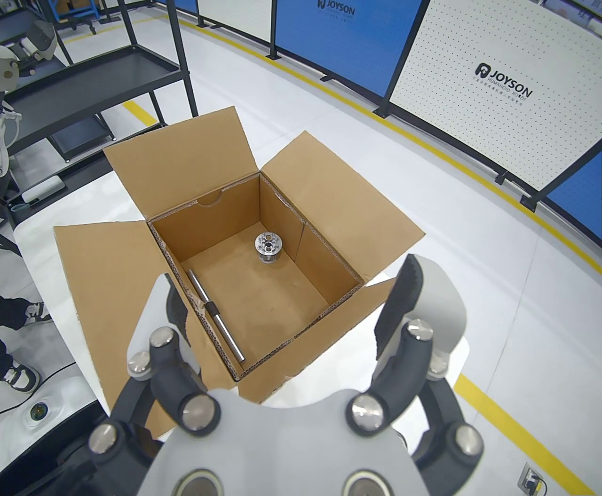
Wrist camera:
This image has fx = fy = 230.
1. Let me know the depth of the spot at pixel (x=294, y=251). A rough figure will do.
~0.5m
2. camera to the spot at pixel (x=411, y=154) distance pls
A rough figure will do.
~1.8m
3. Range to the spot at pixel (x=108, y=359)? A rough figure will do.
~0.2m
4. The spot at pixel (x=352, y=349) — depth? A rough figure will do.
~0.5m
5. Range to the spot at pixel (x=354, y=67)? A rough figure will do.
~2.0m
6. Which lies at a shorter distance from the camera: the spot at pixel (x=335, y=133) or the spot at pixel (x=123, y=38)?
the spot at pixel (x=335, y=133)
